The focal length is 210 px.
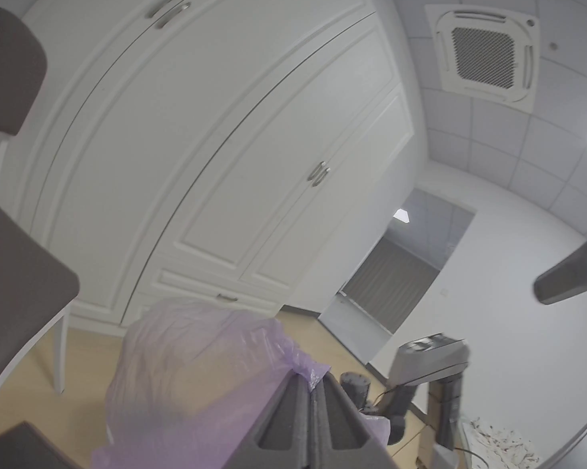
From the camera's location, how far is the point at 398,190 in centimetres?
250.8

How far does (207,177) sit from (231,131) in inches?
6.51

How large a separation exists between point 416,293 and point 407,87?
4904 millimetres

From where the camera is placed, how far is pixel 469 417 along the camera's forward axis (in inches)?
44.65

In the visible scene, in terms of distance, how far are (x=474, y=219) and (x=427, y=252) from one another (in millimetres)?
3796

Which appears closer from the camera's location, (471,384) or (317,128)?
(317,128)

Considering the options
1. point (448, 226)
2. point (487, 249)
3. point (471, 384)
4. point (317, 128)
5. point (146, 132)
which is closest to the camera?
point (146, 132)

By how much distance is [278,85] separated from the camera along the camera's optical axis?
0.634 m

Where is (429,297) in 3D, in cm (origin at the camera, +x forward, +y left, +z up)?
(199.3, -154.4, -68.4)

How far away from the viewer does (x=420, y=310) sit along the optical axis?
197.5 cm

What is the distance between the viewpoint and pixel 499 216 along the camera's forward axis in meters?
1.810

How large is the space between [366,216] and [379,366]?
1.781m

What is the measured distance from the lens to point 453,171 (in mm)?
2416

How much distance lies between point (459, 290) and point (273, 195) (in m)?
2.273

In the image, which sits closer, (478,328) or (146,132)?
(146,132)

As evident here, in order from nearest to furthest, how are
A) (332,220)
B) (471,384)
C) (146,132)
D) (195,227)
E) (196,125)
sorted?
1. (146,132)
2. (196,125)
3. (195,227)
4. (332,220)
5. (471,384)

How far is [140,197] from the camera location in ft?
1.799

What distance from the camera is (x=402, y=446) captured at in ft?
3.105

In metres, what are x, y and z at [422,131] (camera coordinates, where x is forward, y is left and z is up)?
(2.253, -1.603, 1.370)

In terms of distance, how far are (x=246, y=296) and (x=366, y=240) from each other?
2020 mm

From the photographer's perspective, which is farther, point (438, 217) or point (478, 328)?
point (438, 217)

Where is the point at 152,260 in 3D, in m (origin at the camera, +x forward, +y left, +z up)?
(0.644, 0.491, -0.077)

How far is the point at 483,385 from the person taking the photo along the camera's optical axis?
4.022 feet
